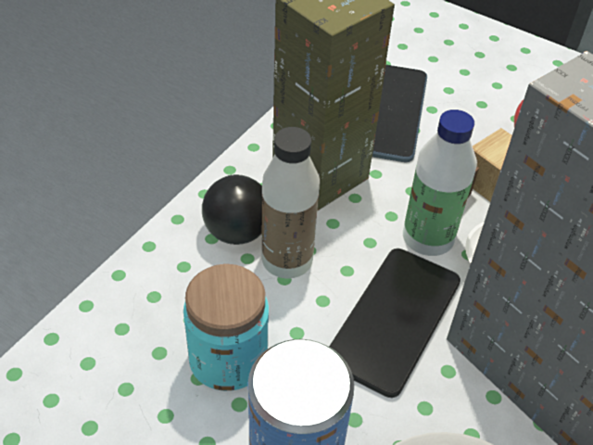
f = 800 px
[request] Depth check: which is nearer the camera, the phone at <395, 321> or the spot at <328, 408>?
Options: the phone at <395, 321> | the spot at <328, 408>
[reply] the spot at <328, 408>
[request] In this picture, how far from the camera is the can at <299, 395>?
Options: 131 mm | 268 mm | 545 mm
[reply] 545 mm
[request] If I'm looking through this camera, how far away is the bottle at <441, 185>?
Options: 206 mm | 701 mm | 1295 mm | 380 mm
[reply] 701 mm
